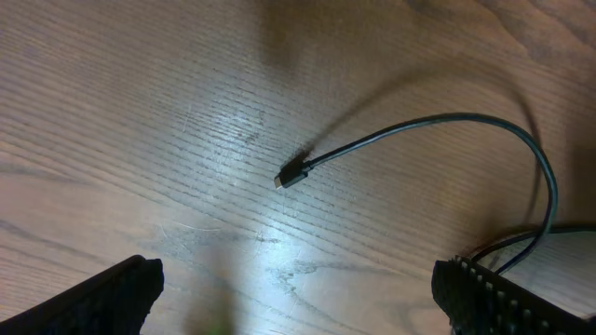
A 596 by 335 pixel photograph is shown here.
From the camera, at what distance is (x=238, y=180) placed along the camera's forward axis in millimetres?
218

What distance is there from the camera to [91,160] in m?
0.21

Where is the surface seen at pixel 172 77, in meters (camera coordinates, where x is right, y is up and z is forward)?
(-0.080, 0.057, 0.190)

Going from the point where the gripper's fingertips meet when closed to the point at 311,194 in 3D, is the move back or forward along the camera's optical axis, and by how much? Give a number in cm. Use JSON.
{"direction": "forward", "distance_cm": 12.8}

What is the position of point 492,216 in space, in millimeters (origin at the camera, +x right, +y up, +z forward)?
(148, -37, 231)

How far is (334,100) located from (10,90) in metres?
0.21

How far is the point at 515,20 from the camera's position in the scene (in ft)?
0.58

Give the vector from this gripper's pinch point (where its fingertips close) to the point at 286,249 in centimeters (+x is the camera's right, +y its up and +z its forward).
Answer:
(-1.0, -3.2, 14.7)

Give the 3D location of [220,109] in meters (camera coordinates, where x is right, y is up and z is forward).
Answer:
(-0.052, 0.039, 0.198)

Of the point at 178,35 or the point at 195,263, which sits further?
the point at 195,263

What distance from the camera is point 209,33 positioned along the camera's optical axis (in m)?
0.18

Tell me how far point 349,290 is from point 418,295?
2.40 inches

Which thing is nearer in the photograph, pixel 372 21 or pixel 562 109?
pixel 372 21

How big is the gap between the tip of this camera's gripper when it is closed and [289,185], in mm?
125

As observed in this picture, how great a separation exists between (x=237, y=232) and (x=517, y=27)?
23.0 centimetres

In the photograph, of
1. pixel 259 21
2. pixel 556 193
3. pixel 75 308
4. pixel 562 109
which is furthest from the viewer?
pixel 556 193

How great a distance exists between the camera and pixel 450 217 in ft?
0.76

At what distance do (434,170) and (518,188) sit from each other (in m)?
0.07

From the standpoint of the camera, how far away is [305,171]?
8.44 inches

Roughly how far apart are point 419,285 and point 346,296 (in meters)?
0.06

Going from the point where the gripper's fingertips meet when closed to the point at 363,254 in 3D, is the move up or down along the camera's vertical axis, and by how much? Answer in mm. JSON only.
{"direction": "down", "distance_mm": 36}

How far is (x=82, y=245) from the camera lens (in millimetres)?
240

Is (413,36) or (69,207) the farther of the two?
(69,207)

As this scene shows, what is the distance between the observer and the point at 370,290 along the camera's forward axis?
0.853 ft

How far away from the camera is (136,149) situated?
20.8 centimetres

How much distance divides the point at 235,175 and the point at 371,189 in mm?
99

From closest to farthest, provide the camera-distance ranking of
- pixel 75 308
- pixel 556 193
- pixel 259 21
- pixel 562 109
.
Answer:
1. pixel 75 308
2. pixel 259 21
3. pixel 562 109
4. pixel 556 193
